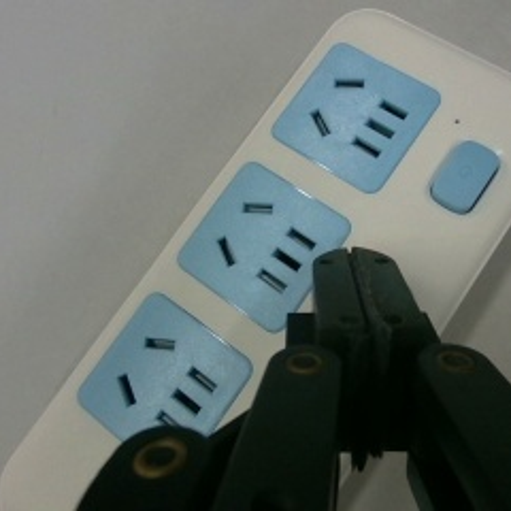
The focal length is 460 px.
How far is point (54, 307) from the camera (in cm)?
15.4
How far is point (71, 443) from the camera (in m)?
0.113
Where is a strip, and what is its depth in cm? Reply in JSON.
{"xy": [265, 243], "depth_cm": 11.8}
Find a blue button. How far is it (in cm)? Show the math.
Pixel: (465, 179)
Endpoints: (445, 205), (485, 144)
Span in the image = √((485 − 445)² + (205 − 144)²) = 73 px
Real span ≈ 1.9 cm
Depth = focal length × real span ÷ span in the image = 460 × 1.9 ÷ 73 = 12.0 cm
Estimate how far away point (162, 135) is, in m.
0.164
